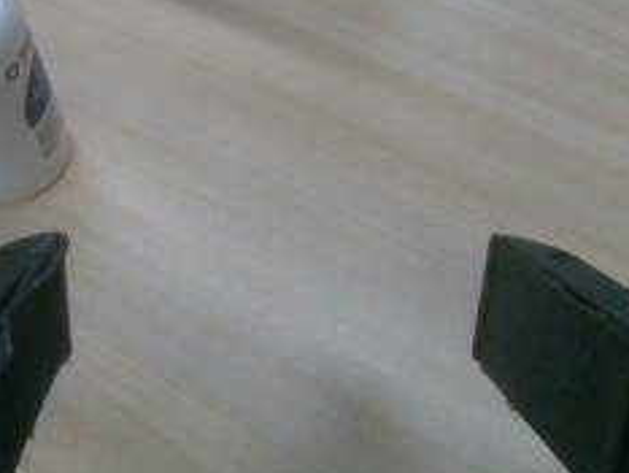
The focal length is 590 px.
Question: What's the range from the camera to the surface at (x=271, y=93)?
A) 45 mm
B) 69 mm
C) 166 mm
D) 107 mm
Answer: C)

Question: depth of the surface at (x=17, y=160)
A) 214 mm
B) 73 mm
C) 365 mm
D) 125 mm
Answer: D)

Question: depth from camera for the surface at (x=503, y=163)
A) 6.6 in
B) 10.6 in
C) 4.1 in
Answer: A)

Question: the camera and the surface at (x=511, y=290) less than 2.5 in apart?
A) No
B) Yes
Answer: A)

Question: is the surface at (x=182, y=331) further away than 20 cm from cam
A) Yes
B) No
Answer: B)

